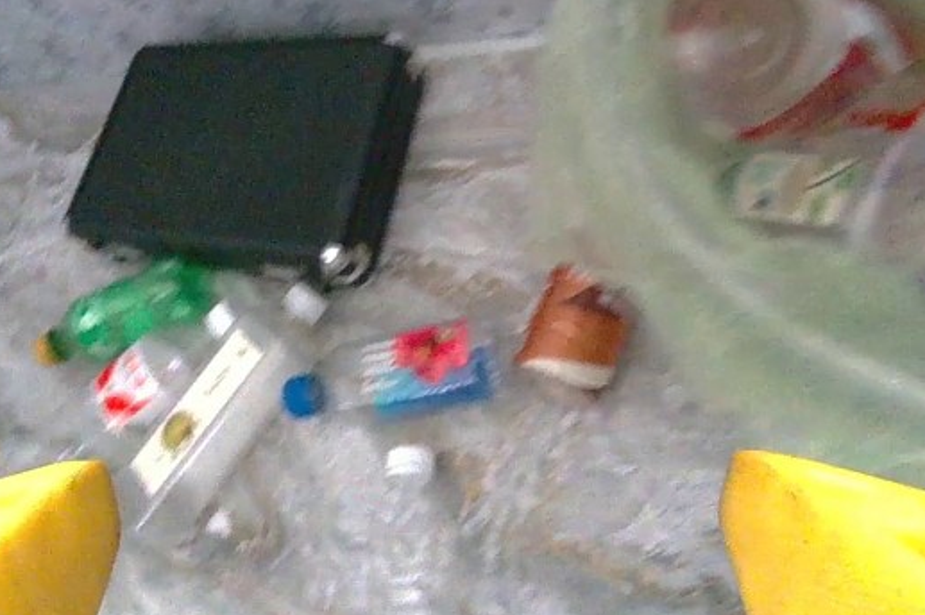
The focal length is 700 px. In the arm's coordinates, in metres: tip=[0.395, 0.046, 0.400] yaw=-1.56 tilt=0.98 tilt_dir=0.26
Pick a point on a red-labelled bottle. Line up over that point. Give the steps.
Red-labelled bottle: pixel (768, 47)
Where the gripper would land: (648, 567)
Offset right in the picture ≈ 0.088 m
Offset up in the picture ≈ 0.157 m
Picture right, in the arm's axes = (cos(yaw), sin(yaw)) = (cos(-1.56), sin(-1.56)) = (0.011, -1.000)
Picture up, in the arm's axes = (-sin(yaw), cos(yaw)) = (1.000, 0.011)
Move = offset right × picture right + offset up × picture up = 0.088 × (0.011, -1.000) + 0.157 × (1.000, 0.011) = (0.158, -0.086) m
Goal = tip + move = (0.395, 0.046) + (0.158, -0.086) = (0.553, -0.040) m
Distance to move = √(0.158² + (-0.086)²) = 0.180 m
Lined up to begin with (within 0.02 m)? 0.180 ≥ 0.02, so no
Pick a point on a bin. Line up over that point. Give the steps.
Bin: pixel (607, 244)
Where the gripper would land: (648, 567)
Offset right in the picture ≈ 0.024 m (measured in the arm's xy plane; from this camera angle, the point appears left of the landing spot)
Offset up in the picture ≈ 0.076 m
Picture right, in the arm's axes = (cos(yaw), sin(yaw)) = (cos(-1.56), sin(-1.56)) = (0.011, -1.000)
Picture up, in the arm's axes = (-sin(yaw), cos(yaw)) = (1.000, 0.011)
Move = offset right × picture right + offset up × picture up = 0.024 × (0.011, -1.000) + 0.076 × (1.000, 0.011) = (0.076, -0.023) m
Goal = tip + move = (0.395, 0.046) + (0.076, -0.023) = (0.471, 0.023) m
Distance to move = √(0.076² + (-0.023)²) = 0.079 m
Lined up to begin with (within 0.02 m)? 0.079 ≥ 0.02, so no
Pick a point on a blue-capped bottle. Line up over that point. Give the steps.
Blue-capped bottle: pixel (392, 378)
Where the gripper would land: (648, 567)
Offset right in the picture ≈ -0.139 m
Offset up in the picture ≈ 0.116 m
Picture right, in the arm's axes = (cos(yaw), sin(yaw)) = (cos(-1.56), sin(-1.56)) = (0.011, -1.000)
Picture up, in the arm's axes = (-sin(yaw), cos(yaw)) = (1.000, 0.011)
Move = offset right × picture right + offset up × picture up = -0.139 × (0.011, -1.000) + 0.116 × (1.000, 0.011) = (0.114, 0.140) m
Goal = tip + move = (0.395, 0.046) + (0.114, 0.140) = (0.509, 0.186) m
Distance to move = √(0.114² + 0.140²) = 0.181 m
Lined up to begin with (within 0.02 m)? 0.181 ≥ 0.02, so no
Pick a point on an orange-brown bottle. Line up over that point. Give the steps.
Orange-brown bottle: pixel (571, 333)
Where the gripper would land: (648, 567)
Offset right in the picture ≈ -0.019 m
Offset up in the picture ≈ 0.126 m
Picture right, in the arm's axes = (cos(yaw), sin(yaw)) = (cos(-1.56), sin(-1.56)) = (0.011, -1.000)
Picture up, in the arm's axes = (-sin(yaw), cos(yaw)) = (1.000, 0.011)
Move = offset right × picture right + offset up × picture up = -0.019 × (0.011, -1.000) + 0.126 × (1.000, 0.011) = (0.126, 0.020) m
Goal = tip + move = (0.395, 0.046) + (0.126, 0.020) = (0.521, 0.066) m
Distance to move = √(0.126² + 0.020²) = 0.128 m
Lined up to begin with (within 0.02 m)? 0.128 ≥ 0.02, so no
